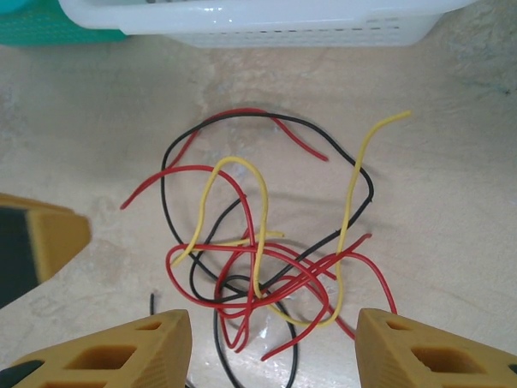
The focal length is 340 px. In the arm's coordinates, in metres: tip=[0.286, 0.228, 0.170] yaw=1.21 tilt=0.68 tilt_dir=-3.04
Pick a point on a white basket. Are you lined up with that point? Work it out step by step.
White basket: pixel (200, 23)
Spot straight below the gripper: (350, 277)
Error right in the image ≈ -0.060 m
Error up in the image ≈ 0.139 m
Image right, in the arm's axes = (cos(yaw), sin(yaw)) = (cos(1.21), sin(1.21)) = (0.353, 0.936)
Image up, in the arm's axes = (-sin(yaw), cos(yaw)) = (-0.936, 0.353)
Move = error right × image right + error up × image up = -0.060 × (0.353, 0.936) + 0.139 × (-0.936, 0.353) = (-0.151, -0.007) m
New position = tip + move = (0.286, 0.228) + (-0.151, -0.007) = (0.135, 0.221) m
Distance to move = √((-0.151)² + (-0.007)²) = 0.151 m
Lined up (within 0.02 m)? 0.151 ≥ 0.02, so no
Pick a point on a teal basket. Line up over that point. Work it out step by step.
Teal basket: pixel (37, 16)
Spot straight below the gripper: (350, 277)
Error right in the image ≈ -0.212 m
Error up in the image ≈ 0.191 m
Image right, in the arm's axes = (cos(yaw), sin(yaw)) = (cos(1.21), sin(1.21)) = (0.353, 0.936)
Image up, in the arm's axes = (-sin(yaw), cos(yaw)) = (-0.936, 0.353)
Move = error right × image right + error up × image up = -0.212 × (0.353, 0.936) + 0.191 × (-0.936, 0.353) = (-0.254, -0.131) m
New position = tip + move = (0.286, 0.228) + (-0.254, -0.131) = (0.032, 0.097) m
Distance to move = √((-0.254)² + (-0.131)²) = 0.286 m
Lined up before the move (within 0.02 m)? 0.286 ≥ 0.02, so no
